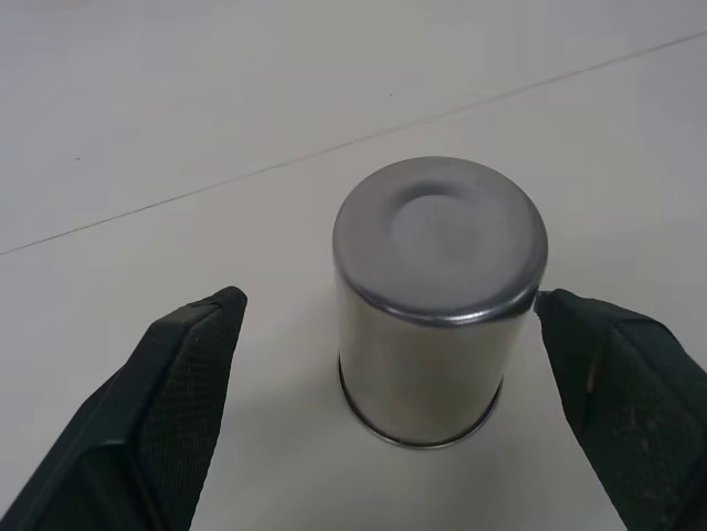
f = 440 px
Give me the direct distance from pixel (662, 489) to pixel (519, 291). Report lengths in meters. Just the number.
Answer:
0.039
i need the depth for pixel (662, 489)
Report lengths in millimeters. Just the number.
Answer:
61
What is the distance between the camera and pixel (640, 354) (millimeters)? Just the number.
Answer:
65
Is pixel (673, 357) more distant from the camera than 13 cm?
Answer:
no
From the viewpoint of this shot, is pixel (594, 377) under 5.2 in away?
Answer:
yes
